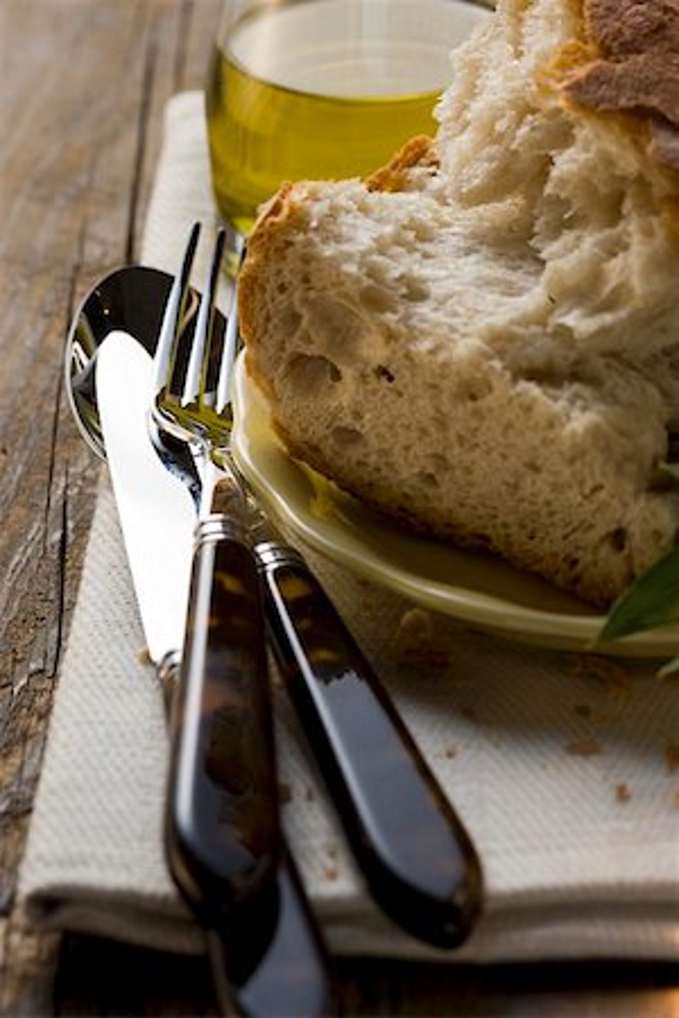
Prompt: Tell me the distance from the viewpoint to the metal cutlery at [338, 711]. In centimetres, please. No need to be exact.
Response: 64 cm

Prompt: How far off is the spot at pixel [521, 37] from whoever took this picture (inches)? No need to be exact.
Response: 30 in

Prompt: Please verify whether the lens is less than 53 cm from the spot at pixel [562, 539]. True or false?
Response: false

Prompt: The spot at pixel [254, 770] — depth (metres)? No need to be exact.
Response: 0.61 m

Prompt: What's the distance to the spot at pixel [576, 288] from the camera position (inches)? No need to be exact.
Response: 28 in

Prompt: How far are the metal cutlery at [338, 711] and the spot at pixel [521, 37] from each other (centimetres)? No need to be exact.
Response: 23 cm

